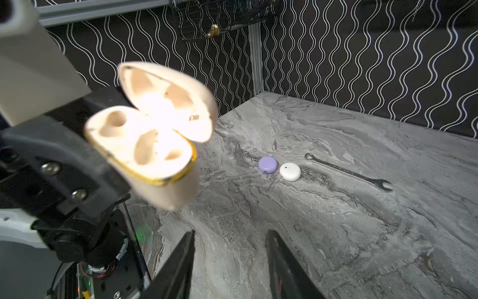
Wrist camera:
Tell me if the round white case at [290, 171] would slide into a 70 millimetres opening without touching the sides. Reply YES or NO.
YES
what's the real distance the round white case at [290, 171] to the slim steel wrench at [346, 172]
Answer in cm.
13 centimetres
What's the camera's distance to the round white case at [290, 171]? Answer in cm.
40 centimetres
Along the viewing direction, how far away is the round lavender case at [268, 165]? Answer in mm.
429 millimetres
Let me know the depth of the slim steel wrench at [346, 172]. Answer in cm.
39 centimetres
